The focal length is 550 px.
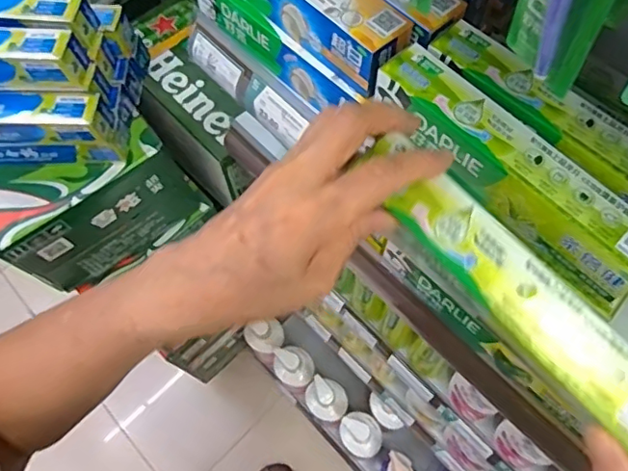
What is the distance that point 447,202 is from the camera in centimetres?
26.7

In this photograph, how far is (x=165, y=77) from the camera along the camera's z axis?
762mm

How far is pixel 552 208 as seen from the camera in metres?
0.285

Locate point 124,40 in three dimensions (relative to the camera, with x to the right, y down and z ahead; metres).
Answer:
(-0.207, -0.216, 0.611)

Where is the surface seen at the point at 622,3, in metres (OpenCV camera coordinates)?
(0.145, -0.108, 0.237)

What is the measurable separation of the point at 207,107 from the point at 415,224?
539 millimetres

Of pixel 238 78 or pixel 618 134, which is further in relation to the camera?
pixel 238 78

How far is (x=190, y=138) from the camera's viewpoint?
0.766m

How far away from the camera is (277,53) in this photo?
40.5cm

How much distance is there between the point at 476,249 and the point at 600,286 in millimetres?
85

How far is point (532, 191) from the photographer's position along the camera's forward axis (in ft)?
0.945

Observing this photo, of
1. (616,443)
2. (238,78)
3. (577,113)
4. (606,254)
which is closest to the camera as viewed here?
(616,443)

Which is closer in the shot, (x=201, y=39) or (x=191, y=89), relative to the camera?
(x=201, y=39)

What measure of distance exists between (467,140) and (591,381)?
0.460 ft

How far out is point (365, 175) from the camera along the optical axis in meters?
0.248

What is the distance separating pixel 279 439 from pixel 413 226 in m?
1.436

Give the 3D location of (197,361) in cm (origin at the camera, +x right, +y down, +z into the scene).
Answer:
(-24.0, 26.2, 123.4)

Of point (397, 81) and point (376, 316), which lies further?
point (376, 316)

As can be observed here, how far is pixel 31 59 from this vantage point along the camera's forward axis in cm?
52.0

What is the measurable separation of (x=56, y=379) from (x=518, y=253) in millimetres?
255

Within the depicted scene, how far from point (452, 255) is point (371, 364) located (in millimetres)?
800

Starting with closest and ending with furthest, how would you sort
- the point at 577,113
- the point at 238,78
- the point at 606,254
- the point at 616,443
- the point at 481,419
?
1. the point at 616,443
2. the point at 606,254
3. the point at 577,113
4. the point at 238,78
5. the point at 481,419

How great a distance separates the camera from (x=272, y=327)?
3.956 ft
